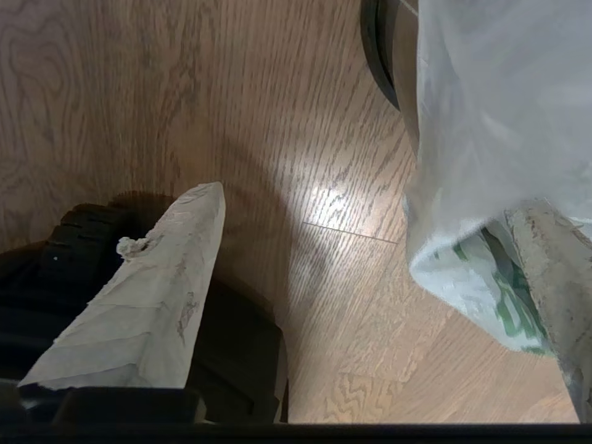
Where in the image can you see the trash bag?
[554,123]

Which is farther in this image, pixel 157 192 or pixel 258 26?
pixel 157 192

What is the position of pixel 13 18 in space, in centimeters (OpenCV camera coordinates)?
(-27.1, -19.6, 40.9)

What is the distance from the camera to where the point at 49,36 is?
415 mm

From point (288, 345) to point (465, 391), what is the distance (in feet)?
1.142

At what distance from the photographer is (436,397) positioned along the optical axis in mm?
733

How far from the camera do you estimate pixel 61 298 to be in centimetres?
37.6

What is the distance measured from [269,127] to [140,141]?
0.150 metres

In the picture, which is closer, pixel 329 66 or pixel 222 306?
pixel 329 66

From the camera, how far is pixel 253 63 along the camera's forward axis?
0.409 m

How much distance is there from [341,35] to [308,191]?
182 millimetres

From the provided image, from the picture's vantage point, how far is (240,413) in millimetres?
392

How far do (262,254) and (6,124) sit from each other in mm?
327

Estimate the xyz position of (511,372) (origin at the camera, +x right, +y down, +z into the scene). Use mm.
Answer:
(384, 270, 672)

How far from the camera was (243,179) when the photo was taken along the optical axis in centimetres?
48.9

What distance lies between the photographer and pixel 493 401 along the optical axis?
0.727 metres

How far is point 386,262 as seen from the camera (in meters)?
0.546

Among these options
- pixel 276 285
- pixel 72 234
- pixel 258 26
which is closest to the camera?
pixel 258 26
